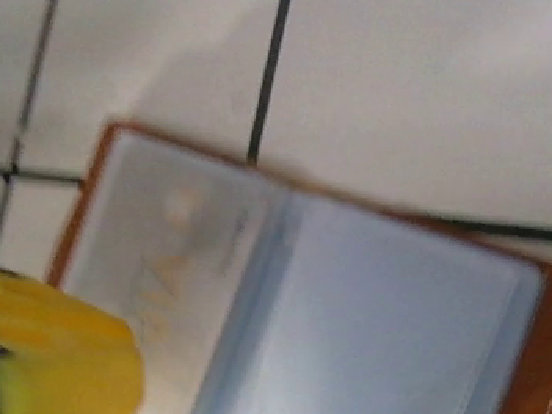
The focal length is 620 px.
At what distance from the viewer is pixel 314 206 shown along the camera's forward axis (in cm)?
16.2

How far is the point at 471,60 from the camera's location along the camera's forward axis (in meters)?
0.163

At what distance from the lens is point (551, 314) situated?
0.436 feet

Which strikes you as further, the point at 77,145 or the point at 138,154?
the point at 77,145

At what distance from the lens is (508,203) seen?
150 millimetres

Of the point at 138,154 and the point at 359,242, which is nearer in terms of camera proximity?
the point at 359,242

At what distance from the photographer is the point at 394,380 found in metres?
0.142

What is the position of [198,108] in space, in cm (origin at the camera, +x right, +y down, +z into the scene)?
(-2.4, -3.1, 20.1)

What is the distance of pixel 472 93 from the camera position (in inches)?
6.34

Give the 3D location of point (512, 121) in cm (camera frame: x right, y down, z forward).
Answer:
(6.0, -2.2, 15.4)

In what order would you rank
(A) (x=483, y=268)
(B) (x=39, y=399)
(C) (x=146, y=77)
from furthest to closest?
(C) (x=146, y=77) > (A) (x=483, y=268) > (B) (x=39, y=399)

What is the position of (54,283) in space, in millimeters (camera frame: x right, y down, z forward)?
(-72, 25, 206)

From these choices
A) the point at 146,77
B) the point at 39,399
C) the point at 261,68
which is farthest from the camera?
the point at 146,77

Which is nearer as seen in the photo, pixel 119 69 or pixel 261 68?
pixel 261 68

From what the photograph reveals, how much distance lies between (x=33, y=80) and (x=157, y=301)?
0.112 m

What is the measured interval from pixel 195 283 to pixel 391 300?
5.4cm

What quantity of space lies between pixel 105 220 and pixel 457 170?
106 mm

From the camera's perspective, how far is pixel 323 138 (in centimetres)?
17.8

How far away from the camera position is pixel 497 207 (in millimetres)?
151

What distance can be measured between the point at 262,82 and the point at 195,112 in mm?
25

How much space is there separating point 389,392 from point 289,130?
0.267 feet

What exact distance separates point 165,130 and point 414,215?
0.089 m

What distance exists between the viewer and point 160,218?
7.20 inches
